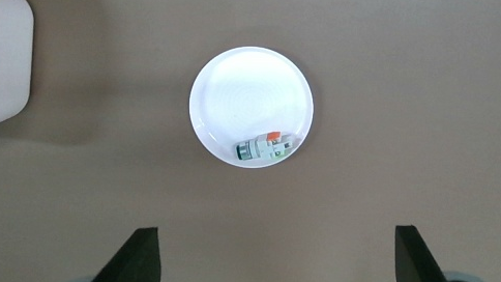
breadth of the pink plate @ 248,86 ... 18.5 centimetres.
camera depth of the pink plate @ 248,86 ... 60.4 centimetres.
